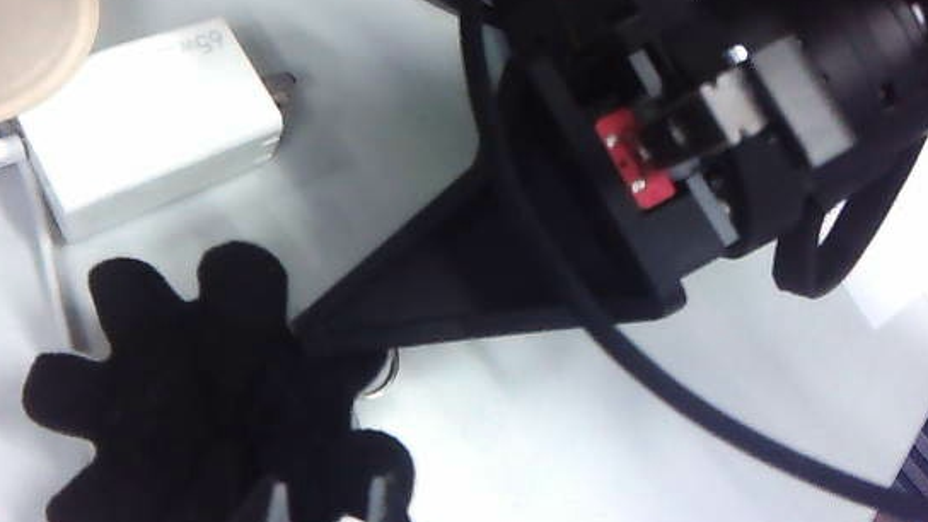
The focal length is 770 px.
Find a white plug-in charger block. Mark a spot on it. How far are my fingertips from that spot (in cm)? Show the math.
Where the fingertips would meet: pixel (327, 491), depth: about 9.5 cm
White plug-in charger block: pixel (171, 111), depth: about 22.2 cm
Forward = object depth - fingertip depth = 22.2 - 9.5 = 12.7 cm
Right of the fingertips: about -5.7 cm
Down from the fingertips: about -5.8 cm
Total distance = sqrt(forward^2 + right^2 + down^2) = sqrt(12.7^2 + (-5.7)^2 + (-5.8)^2) = 15.1 cm
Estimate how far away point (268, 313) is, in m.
0.187
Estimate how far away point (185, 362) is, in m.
0.180
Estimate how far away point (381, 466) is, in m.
0.172
